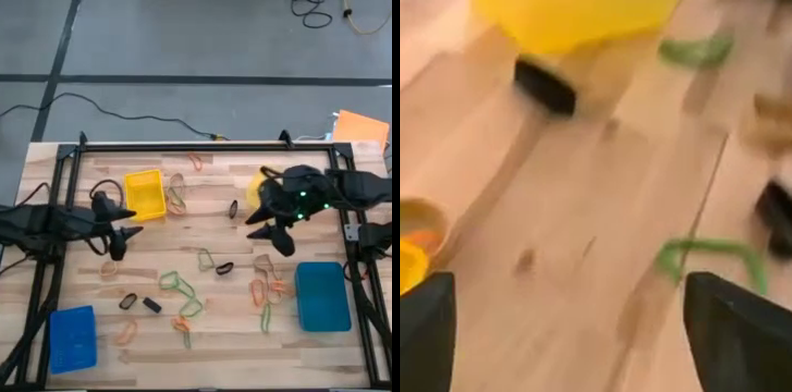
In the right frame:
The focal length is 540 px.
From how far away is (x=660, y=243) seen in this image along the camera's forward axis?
1.136 feet

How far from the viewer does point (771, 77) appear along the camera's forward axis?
1.681 feet

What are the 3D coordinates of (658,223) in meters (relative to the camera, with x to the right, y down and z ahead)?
(0.039, 0.018, 0.357)

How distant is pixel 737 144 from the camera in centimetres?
43.5

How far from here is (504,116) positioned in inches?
15.43

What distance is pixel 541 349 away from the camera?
0.910ft

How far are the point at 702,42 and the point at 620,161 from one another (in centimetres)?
19.9

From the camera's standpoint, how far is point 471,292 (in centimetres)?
28.8

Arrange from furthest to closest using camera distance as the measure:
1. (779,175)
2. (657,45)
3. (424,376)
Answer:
(657,45), (779,175), (424,376)

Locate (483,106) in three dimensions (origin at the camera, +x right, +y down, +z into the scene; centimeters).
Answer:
(-8.4, -6.6, 39.3)

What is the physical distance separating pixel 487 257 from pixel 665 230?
0.117 meters

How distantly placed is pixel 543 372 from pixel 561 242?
8.4 centimetres

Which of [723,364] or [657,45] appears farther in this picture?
[657,45]

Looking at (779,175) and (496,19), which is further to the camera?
(496,19)

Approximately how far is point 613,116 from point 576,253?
0.138 metres

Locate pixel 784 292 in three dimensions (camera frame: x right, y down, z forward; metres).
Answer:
(0.112, 0.059, 0.345)

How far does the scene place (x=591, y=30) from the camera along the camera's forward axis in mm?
477

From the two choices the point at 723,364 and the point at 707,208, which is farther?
the point at 707,208

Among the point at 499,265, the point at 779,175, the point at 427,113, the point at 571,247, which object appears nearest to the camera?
the point at 499,265

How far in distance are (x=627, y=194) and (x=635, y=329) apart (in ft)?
0.327

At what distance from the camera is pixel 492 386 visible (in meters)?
0.258

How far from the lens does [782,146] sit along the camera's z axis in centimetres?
44.6

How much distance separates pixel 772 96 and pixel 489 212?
288mm
